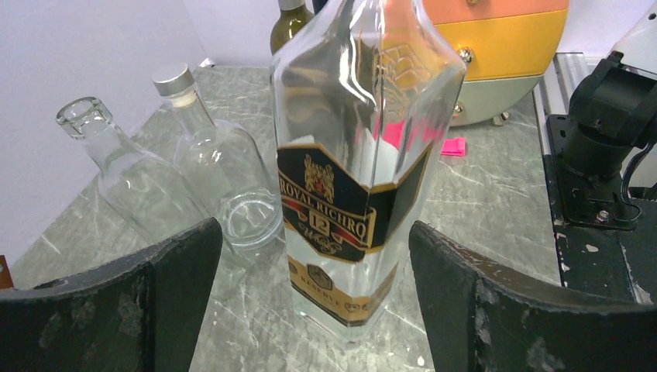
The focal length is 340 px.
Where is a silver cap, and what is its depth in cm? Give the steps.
Position in the image: (172, 77)
Edge pixels: (155, 87), (189, 70)
Size in the image = sqrt((189 - 155)^2 + (87 - 70)^2) = 38 px
Actual size: about 3.2 cm
Distance from the camera = focal length * actual size / size in the image = 340 * 3.2 / 38 = 28.6 cm
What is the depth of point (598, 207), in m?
0.391
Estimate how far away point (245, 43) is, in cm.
76.7
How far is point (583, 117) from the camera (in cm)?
36.3
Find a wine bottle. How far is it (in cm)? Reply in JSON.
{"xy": [288, 21], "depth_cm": 36.8}
